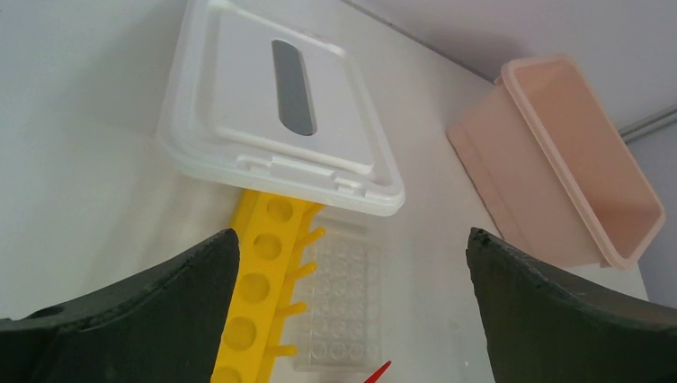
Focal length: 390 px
> Figure out whether the surface at x=351, y=107 or the surface at x=200, y=121 is nearer the camera.
1. the surface at x=351, y=107 2. the surface at x=200, y=121
2. the surface at x=200, y=121
> Which lies at a shorter distance from the camera: the surface at x=304, y=164 or the surface at x=556, y=191?
1. the surface at x=556, y=191 2. the surface at x=304, y=164
2. the surface at x=304, y=164
> Which has more distance from the camera: the surface at x=431, y=175 or the surface at x=429, y=342?
1. the surface at x=429, y=342 2. the surface at x=431, y=175
2. the surface at x=431, y=175
> how far apart the surface at x=200, y=121 and the surface at x=304, y=164
1. 2.9 centimeters 2. 5.0 centimeters 3. 8.4 centimeters
3. 8.4 centimeters
> need distance the surface at x=556, y=191 to the surface at x=262, y=39
1. 70.1 centimeters 2. 38.7 centimeters 3. 126.8 centimeters
2. 38.7 centimeters
> I want to know how far the surface at x=262, y=39 is from the camera.
1. 43.1 centimeters 2. 61.9 centimeters
1. 43.1 centimeters
